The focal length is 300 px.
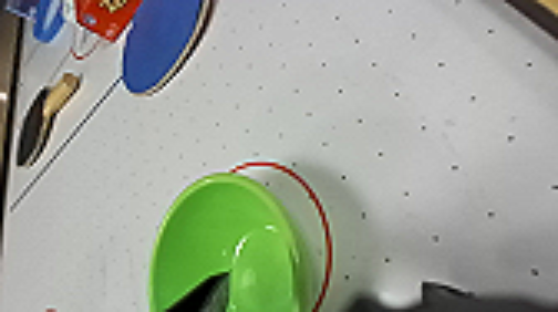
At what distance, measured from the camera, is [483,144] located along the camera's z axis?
0.467 ft

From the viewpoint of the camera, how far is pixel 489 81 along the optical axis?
0.482 feet

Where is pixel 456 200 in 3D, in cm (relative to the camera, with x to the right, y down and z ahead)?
(8.6, 2.2, 14.4)

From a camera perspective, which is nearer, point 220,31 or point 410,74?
point 410,74

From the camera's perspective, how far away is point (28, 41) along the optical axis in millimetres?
821

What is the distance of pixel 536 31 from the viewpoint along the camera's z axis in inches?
5.52

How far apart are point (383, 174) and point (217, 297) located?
0.360 ft

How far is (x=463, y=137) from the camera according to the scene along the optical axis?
148mm

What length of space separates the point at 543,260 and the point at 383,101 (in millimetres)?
104

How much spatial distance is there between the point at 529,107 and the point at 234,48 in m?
0.22

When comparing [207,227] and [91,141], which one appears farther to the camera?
[91,141]

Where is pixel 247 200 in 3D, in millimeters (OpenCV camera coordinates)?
(-19, 28, 184)

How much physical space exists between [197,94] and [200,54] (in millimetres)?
44

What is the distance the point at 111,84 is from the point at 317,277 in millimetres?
383

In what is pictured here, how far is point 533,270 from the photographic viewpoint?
12.3 cm

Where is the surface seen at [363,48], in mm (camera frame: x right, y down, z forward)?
(55, -70, 193)

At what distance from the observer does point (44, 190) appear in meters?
0.48

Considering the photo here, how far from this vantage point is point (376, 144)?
17.3 cm

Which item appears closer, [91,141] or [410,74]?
[410,74]

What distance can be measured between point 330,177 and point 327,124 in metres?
0.04

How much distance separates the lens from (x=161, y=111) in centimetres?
32.0

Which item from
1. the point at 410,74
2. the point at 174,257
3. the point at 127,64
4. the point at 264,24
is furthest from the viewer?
the point at 127,64

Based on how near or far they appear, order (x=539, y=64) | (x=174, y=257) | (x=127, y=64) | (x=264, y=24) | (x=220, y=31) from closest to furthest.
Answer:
1. (x=539, y=64)
2. (x=174, y=257)
3. (x=264, y=24)
4. (x=220, y=31)
5. (x=127, y=64)
